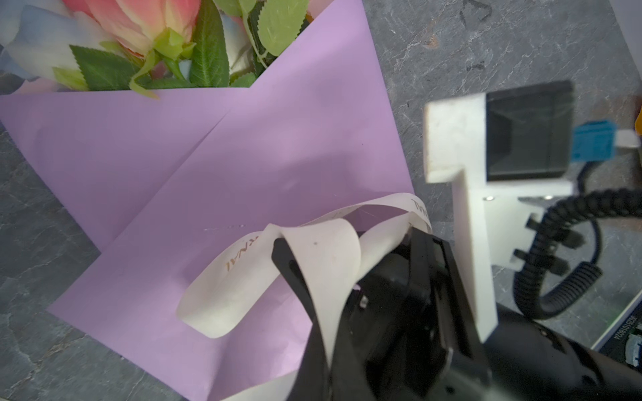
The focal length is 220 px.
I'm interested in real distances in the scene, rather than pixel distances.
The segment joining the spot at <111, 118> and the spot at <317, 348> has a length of 0.18 metres.
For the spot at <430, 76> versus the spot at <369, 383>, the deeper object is the spot at <430, 76>.
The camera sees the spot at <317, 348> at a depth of 0.07 metres.
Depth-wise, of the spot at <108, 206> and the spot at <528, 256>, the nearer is the spot at <528, 256>.
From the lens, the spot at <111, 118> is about 0.15 metres away.
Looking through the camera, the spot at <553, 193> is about 0.08 metres away.
